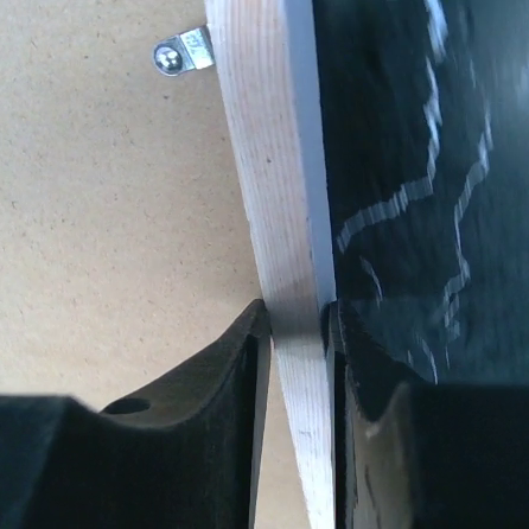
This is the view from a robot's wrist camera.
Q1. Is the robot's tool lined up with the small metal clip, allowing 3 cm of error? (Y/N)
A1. N

